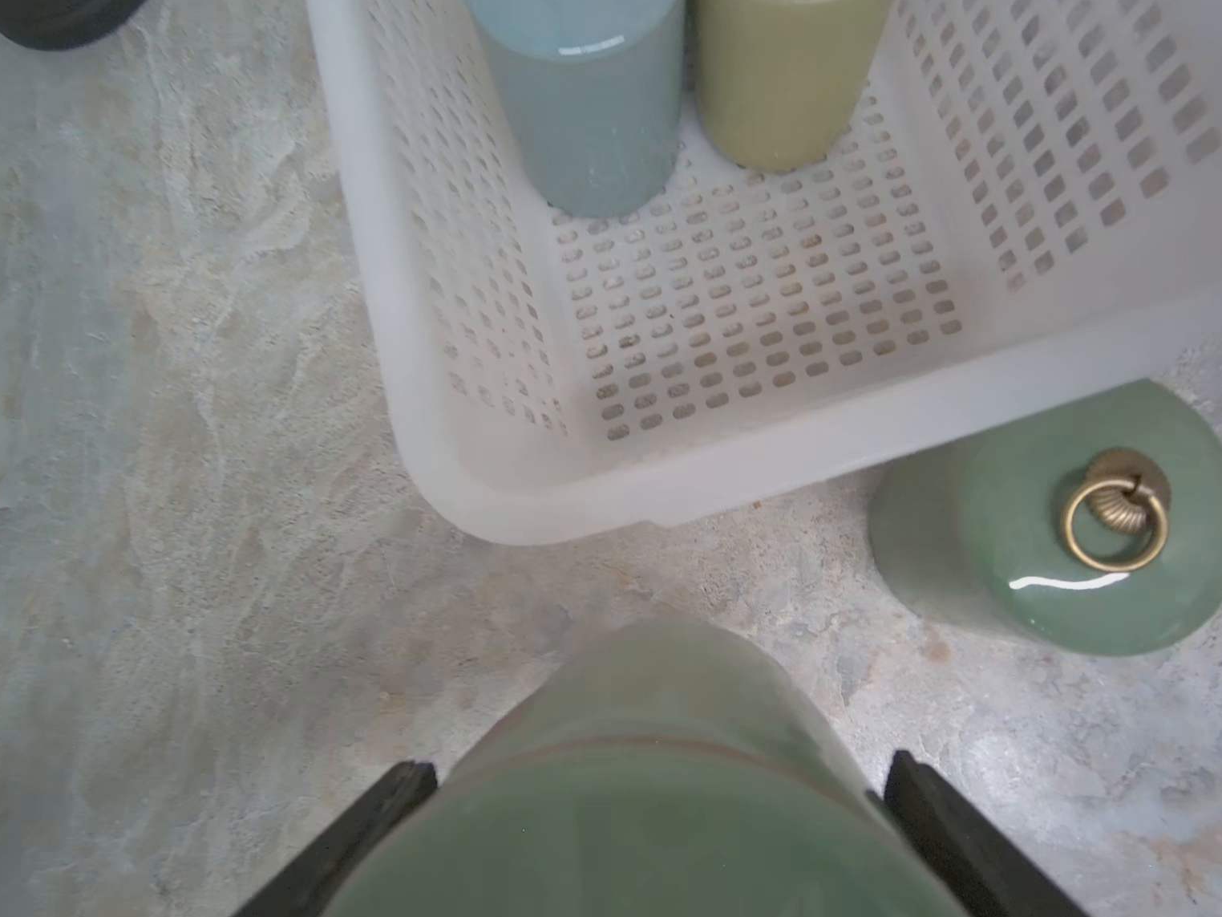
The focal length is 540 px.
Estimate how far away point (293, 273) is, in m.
0.27
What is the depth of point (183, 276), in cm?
27.2
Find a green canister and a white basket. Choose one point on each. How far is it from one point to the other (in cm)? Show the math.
Green canister: at (787, 27), depth ≈ 19.0 cm
White basket: at (1081, 191), depth ≈ 19.2 cm
Difference in the image plane ≈ 11.8 cm
Depth difference = 19.2 - 19.0 = 0.2 cm
Total distance = sqrt(difference in the image plane^2 + depth difference^2) = sqrt(11.8^2 + 0.2^2) = 11.8 cm
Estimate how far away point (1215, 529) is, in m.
0.14
